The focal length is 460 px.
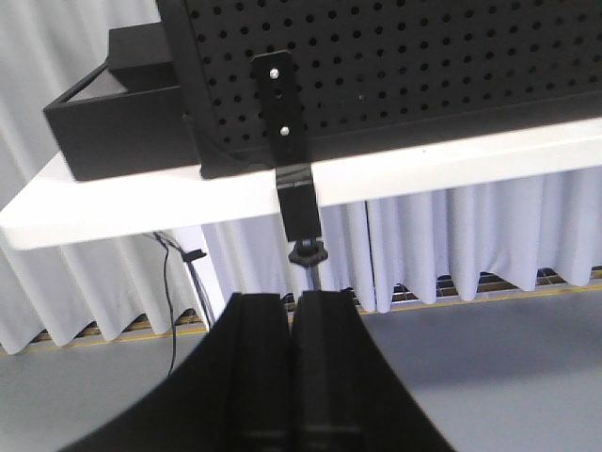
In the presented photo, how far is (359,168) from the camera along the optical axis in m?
0.386

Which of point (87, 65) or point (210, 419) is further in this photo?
point (87, 65)

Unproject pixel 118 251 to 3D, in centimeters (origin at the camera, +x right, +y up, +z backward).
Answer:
(-50.7, -13.5, -138.3)

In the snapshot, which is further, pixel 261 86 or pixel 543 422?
pixel 543 422

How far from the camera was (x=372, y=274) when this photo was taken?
130.7 cm

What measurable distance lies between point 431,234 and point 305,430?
1235mm

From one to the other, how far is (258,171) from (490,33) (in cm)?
21.0

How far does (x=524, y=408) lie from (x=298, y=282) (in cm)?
62.1

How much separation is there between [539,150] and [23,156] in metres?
1.180

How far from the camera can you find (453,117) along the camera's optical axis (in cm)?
38.0

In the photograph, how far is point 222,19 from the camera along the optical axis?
33.7 cm

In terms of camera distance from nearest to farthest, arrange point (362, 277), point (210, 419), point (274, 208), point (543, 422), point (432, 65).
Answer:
point (210, 419)
point (432, 65)
point (274, 208)
point (543, 422)
point (362, 277)

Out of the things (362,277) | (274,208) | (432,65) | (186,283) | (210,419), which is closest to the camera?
(210,419)

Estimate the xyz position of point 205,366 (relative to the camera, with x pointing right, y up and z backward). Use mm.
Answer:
(-15, -29, -85)

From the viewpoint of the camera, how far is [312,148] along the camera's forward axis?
394 mm

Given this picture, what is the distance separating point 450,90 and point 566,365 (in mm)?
1077

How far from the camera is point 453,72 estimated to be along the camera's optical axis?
359mm

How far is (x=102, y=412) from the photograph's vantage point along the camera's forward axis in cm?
125.2

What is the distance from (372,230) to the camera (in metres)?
1.227

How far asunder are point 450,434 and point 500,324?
0.382 m

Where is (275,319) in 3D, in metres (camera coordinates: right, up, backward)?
(-0.003, -0.026, -0.105)

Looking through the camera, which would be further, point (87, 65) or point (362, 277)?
point (362, 277)

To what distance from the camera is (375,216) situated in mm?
1206
